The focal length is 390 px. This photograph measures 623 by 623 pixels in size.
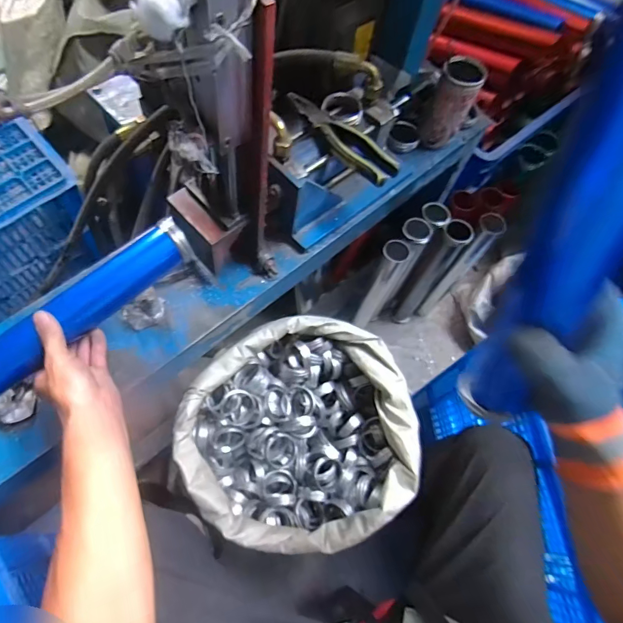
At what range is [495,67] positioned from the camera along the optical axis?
2.795ft

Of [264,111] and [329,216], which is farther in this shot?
[329,216]

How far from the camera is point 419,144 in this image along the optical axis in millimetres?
721

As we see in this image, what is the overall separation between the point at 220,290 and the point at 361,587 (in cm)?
69.6

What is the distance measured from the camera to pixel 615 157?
22.6 cm

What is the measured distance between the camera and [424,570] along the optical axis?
0.498 metres

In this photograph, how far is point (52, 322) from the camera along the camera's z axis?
364 millimetres

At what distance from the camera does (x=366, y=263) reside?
1.084 meters

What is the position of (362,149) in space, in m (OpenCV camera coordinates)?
(0.065, -0.220, 0.596)

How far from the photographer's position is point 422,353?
107.6 centimetres

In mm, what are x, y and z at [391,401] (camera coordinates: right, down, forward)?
(121, 145, 613)

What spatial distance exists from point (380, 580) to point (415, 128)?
2.852ft

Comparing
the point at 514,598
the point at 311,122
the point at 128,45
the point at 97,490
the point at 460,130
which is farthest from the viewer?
the point at 460,130

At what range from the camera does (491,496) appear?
509 mm

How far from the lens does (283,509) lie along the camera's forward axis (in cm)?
58.7

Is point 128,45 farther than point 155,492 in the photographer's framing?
No

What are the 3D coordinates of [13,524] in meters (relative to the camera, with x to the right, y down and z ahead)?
(-0.605, 0.433, 0.659)

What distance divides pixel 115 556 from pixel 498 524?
45.7cm

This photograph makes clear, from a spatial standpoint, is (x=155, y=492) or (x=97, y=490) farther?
(x=155, y=492)

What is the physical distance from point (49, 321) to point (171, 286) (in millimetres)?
199

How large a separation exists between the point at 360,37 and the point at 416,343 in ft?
2.261

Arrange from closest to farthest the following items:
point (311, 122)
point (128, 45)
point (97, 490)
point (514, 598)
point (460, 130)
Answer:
point (97, 490) → point (128, 45) → point (514, 598) → point (311, 122) → point (460, 130)
